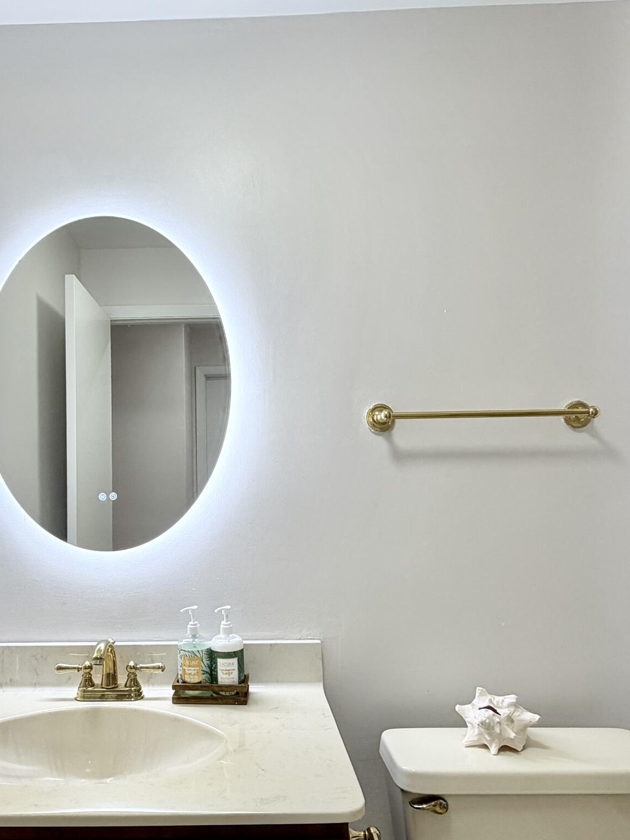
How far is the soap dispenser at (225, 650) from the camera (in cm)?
148.3
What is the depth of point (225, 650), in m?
1.446
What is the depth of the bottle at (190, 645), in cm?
148.5
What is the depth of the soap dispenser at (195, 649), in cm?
148.5
